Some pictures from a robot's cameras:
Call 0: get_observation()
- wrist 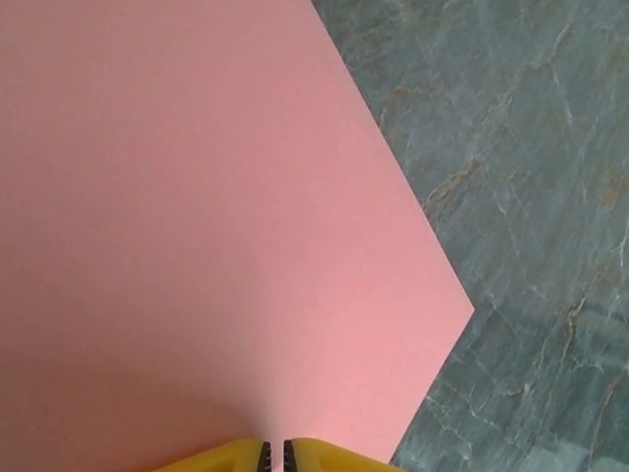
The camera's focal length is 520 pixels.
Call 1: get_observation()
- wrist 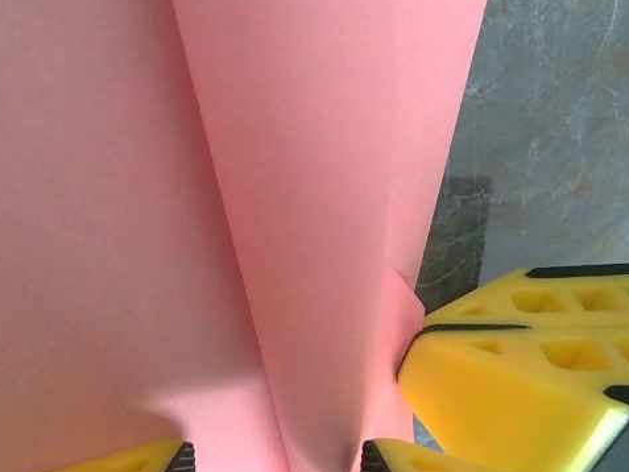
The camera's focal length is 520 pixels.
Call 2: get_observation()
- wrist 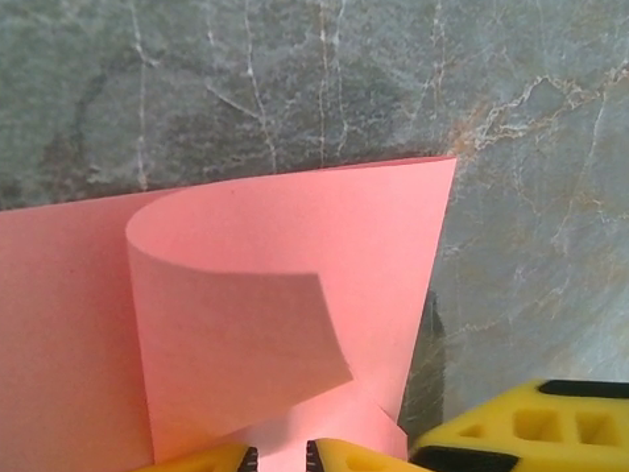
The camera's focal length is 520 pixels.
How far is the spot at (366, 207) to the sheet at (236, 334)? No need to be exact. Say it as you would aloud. three centimetres
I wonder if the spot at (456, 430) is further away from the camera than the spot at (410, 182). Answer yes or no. yes
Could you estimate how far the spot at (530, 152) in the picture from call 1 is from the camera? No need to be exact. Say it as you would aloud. fourteen centimetres
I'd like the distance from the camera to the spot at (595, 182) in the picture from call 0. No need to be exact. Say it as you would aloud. nineteen centimetres
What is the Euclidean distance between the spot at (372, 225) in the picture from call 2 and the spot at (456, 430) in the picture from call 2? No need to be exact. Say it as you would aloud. six centimetres
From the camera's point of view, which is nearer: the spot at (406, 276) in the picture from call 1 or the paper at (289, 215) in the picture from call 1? the paper at (289, 215) in the picture from call 1
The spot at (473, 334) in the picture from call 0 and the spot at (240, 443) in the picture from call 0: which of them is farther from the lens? the spot at (473, 334) in the picture from call 0
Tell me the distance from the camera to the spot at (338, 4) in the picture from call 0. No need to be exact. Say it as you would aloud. nine centimetres
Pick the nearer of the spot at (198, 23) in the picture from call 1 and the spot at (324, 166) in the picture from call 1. the spot at (198, 23) in the picture from call 1
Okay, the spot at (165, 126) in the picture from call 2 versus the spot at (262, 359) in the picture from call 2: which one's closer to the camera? the spot at (165, 126) in the picture from call 2
